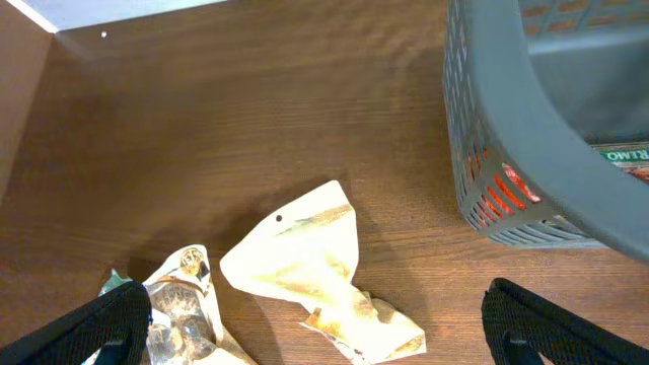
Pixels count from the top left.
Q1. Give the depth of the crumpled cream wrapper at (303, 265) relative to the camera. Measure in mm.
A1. About 335mm.

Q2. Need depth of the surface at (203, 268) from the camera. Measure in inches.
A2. Roughly 13.1in.

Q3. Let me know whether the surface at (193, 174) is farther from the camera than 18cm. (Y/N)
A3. Y

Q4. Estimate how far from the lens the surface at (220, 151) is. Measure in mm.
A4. Roughly 441mm.

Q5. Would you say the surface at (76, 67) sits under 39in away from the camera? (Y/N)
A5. Y

